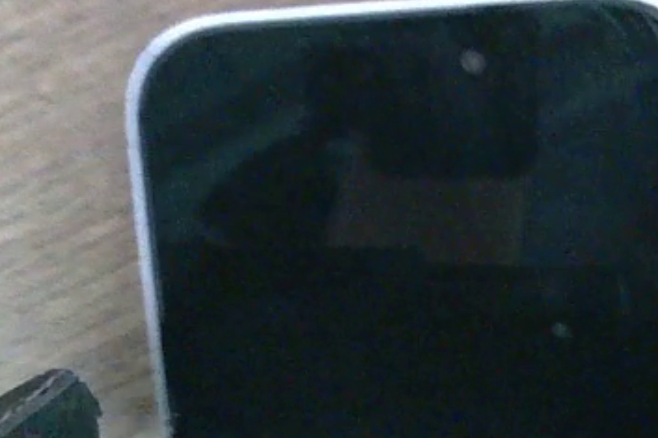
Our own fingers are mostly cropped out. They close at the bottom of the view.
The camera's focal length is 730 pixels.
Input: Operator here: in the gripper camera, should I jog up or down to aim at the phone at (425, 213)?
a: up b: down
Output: a
